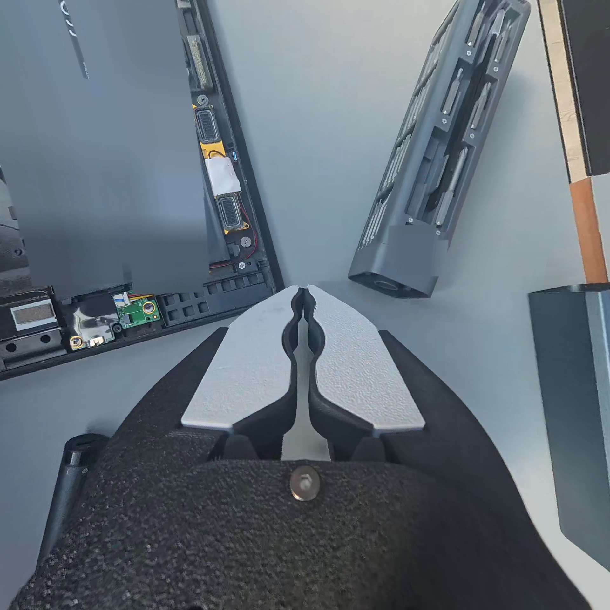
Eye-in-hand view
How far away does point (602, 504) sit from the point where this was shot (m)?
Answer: ~0.158 m.
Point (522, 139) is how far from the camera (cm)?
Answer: ~18.3 cm.
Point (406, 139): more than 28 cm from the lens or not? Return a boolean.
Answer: False
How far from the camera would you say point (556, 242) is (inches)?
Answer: ~7.4 in.
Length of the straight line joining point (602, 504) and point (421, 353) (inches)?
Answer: ~5.5 in.
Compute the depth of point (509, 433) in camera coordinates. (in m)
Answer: ~0.183 m.
